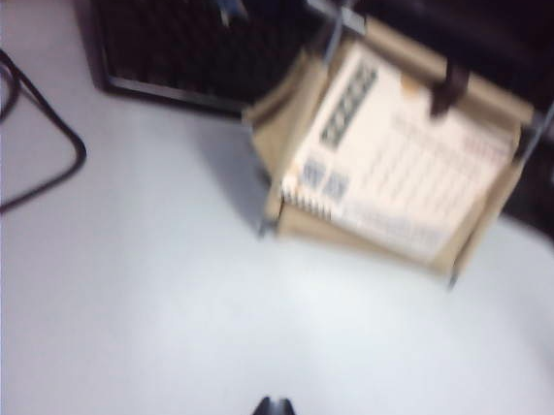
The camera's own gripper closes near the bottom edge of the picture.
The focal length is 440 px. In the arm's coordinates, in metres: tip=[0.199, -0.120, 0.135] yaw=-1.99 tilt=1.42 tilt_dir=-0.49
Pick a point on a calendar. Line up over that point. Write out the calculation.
Calendar: at (388, 160)
Where the gripper would land: below the picture
Error right in the picture ~ 0.083 m
Error up in the picture ~ 0.234 m
Picture right, in the arm's axes = (cos(yaw), sin(yaw)) = (cos(-1.99), sin(-1.99)) = (-0.407, -0.913)
Picture up, in the arm's axes = (-sin(yaw), cos(yaw)) = (0.913, -0.407)
Move = error right * picture right + error up * picture up = 0.083 * (-0.407, -0.913) + 0.234 * (0.913, -0.407) = (0.180, -0.171) m
Goal = tip + move = (0.199, -0.120) + (0.180, -0.171) = (0.379, -0.291) m
Length of the move = sqrt(0.180**2 + (-0.171)**2) = 0.248 m
Lined up already (within 0.02 m)? 0.248 >= 0.02, so no
